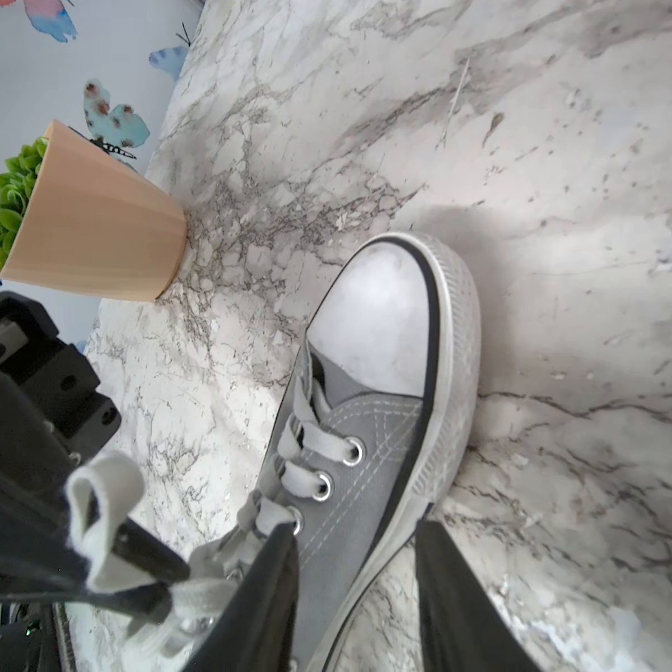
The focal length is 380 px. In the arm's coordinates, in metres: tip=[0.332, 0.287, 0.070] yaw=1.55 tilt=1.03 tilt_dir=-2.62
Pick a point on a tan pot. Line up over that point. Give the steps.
Tan pot: pixel (98, 233)
Going straight down, the gripper lands at: (461, 529)
Error right in the picture ≈ -0.268 m
Error up in the picture ≈ 0.197 m
Picture right, in the arm's axes = (cos(yaw), sin(yaw)) = (cos(1.55), sin(1.55)) = (0.021, 1.000)
Picture up, in the arm's axes = (-sin(yaw), cos(yaw)) = (-1.000, 0.021)
Move = error right × picture right + error up × picture up = -0.268 × (0.021, 1.000) + 0.197 × (-1.000, 0.021) = (-0.203, -0.264) m
Target = tip + move = (0.332, 0.287) + (-0.203, -0.264) = (0.129, 0.023) m
Length of the move = √((-0.203)² + (-0.264)²) = 0.333 m
Lined up to begin with (within 0.02 m)? 0.333 ≥ 0.02, so no
